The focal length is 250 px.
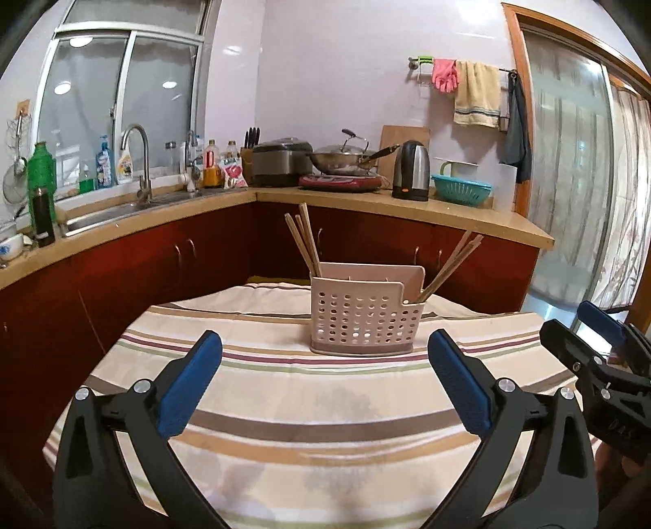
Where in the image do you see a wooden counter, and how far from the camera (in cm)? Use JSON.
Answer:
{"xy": [407, 204], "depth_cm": 79.3}

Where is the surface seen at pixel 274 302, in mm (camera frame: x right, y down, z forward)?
(-122, 94, 577)

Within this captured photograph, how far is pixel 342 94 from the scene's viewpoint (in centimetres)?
122.2

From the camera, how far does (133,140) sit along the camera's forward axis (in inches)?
35.30

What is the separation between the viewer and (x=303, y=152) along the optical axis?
3.713ft

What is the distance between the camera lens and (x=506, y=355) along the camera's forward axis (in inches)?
14.81

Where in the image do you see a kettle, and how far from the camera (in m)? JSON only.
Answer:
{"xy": [413, 171], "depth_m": 0.833}

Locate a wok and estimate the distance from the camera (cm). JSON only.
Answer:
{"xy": [346, 157], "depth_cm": 98.2}

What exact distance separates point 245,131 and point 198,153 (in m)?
0.501

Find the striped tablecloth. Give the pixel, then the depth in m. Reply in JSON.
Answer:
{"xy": [309, 411], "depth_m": 0.301}

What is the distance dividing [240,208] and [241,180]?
12.24 inches

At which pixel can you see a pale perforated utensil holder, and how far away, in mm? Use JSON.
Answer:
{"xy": [364, 322], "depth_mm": 381}

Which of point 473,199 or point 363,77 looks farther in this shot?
point 363,77

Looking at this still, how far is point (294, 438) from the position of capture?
257 mm

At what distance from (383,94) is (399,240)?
2.988 feet

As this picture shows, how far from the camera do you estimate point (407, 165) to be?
82.6 centimetres

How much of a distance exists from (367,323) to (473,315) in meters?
0.365

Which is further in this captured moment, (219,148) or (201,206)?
(219,148)

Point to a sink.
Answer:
[122,208]

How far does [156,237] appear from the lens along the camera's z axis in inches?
25.53

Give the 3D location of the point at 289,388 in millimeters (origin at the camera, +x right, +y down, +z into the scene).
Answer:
(-55, 187, 337)

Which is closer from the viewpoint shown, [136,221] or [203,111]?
[136,221]

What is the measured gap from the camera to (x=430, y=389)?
33.0 centimetres
